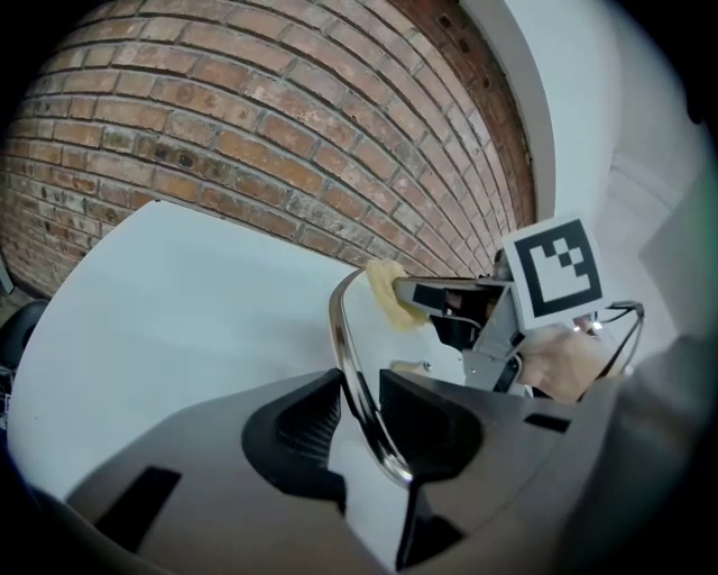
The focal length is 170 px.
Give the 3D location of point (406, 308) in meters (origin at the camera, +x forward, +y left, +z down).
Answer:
(0.188, -0.055, 0.024)

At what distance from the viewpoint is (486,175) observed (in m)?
0.425

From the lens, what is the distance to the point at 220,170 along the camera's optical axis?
0.239 meters

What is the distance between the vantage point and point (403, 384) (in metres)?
0.078

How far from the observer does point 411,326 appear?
19.4cm

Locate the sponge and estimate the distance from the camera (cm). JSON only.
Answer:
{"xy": [387, 295], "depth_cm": 19.5}

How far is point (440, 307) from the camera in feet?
0.472

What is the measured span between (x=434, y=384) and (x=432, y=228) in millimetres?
549

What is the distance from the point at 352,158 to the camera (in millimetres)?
314

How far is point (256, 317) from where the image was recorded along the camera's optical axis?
0.524ft

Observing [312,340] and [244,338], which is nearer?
[244,338]

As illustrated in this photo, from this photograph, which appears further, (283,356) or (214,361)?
(283,356)

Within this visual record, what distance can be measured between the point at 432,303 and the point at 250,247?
24.7cm

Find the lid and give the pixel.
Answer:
[357,372]

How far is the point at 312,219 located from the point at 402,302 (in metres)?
0.308

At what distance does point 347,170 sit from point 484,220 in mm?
586

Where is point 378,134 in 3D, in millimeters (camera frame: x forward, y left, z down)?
(288, -44, -328)

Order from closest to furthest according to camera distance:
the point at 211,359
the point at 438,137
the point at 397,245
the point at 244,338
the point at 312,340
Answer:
the point at 211,359, the point at 244,338, the point at 312,340, the point at 438,137, the point at 397,245

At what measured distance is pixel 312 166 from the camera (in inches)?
11.87
